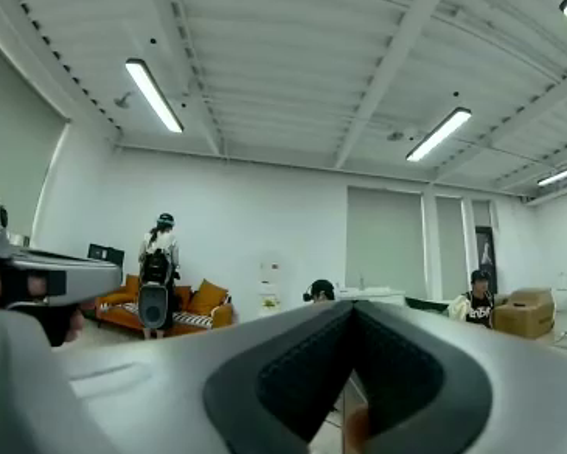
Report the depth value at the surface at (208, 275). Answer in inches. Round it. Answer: 140 in
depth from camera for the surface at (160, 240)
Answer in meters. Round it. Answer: 2.59 m
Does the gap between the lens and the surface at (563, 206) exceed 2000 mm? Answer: yes
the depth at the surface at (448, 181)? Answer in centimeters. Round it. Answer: 356 cm
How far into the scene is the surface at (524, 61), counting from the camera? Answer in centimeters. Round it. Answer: 101 cm
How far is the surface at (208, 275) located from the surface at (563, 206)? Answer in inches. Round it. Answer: 259 in
